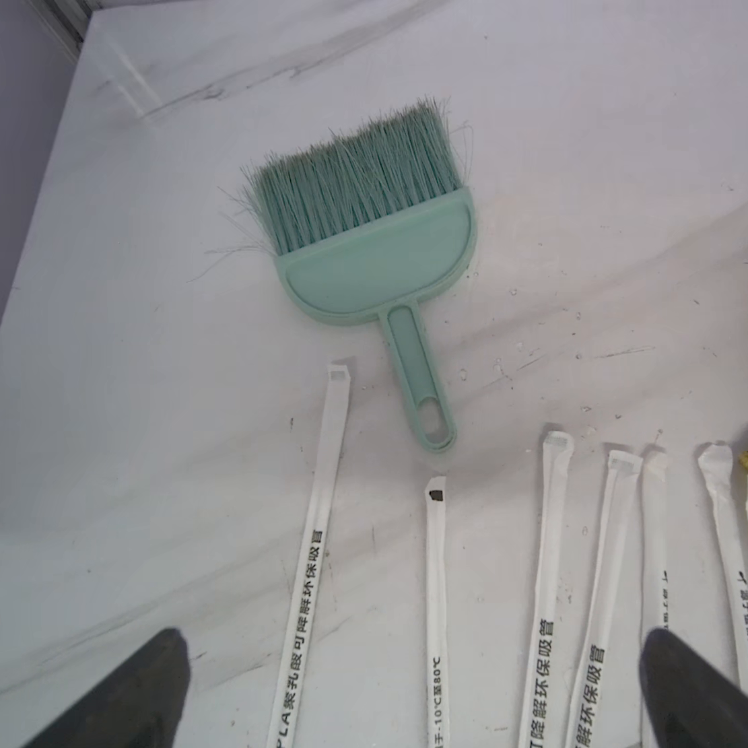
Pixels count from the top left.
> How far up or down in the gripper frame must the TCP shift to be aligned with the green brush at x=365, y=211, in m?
up 0.059 m
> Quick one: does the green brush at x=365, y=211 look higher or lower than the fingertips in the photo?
higher
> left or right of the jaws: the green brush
left
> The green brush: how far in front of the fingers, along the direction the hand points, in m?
approx. 0.224 m
